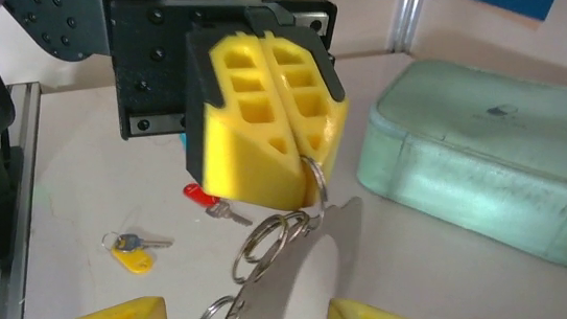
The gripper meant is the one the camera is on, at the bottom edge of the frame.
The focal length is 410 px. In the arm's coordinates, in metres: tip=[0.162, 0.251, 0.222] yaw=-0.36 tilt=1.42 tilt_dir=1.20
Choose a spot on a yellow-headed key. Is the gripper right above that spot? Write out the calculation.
Yellow-headed key: pixel (133, 257)
Spot straight below the gripper: below the image
Error right in the image ≈ -0.096 m
Error up in the image ≈ 0.205 m
Image right, in the arm's axes = (cos(yaw), sin(yaw)) = (cos(-0.36), sin(-0.36)) = (0.936, -0.352)
Image up, in the arm's axes = (-sin(yaw), cos(yaw)) = (0.352, 0.936)
Move = error right · image right + error up · image up = -0.096 · (0.936, -0.352) + 0.205 · (0.352, 0.936) = (-0.018, 0.226) m
Goal = tip + move = (0.162, 0.251) + (-0.018, 0.226) = (0.144, 0.477) m
Length of the move = √((-0.018)² + 0.226²) = 0.227 m
Lined up (within 0.02 m)? 0.227 ≥ 0.02, so no
